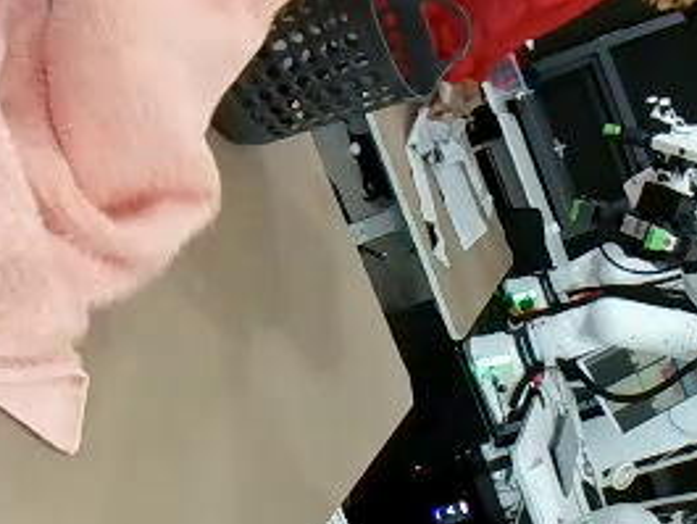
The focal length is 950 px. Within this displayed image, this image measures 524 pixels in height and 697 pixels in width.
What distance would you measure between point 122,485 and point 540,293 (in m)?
2.336

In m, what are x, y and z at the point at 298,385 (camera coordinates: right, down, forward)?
(-0.048, 0.116, 0.904)

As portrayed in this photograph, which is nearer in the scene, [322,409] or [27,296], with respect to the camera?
[27,296]

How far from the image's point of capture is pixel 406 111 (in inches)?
89.72

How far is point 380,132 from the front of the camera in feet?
6.564

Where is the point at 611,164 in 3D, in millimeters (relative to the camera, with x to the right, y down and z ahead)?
(1215, -476, 4354)

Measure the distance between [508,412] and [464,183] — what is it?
0.705 metres

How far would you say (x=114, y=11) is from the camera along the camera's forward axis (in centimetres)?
55.2

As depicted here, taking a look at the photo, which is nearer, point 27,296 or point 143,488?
point 27,296

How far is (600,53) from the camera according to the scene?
415.3cm

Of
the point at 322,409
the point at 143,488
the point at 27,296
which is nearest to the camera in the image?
the point at 27,296

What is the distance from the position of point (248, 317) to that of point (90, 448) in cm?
29.4

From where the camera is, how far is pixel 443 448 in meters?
2.149

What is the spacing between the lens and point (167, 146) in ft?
1.975

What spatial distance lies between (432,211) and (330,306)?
1143 millimetres

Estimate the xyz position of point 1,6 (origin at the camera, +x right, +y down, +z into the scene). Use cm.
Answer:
(-22.4, -16.8, 57.7)

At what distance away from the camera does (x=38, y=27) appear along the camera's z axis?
61.9 centimetres

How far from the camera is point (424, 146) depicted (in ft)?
7.640

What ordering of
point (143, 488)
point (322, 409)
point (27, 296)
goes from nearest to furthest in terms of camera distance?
point (27, 296) < point (143, 488) < point (322, 409)

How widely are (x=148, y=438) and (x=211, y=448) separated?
0.270 feet

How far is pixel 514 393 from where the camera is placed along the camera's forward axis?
7.133 ft

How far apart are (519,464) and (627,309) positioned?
0.444 meters

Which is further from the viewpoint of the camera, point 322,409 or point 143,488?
point 322,409
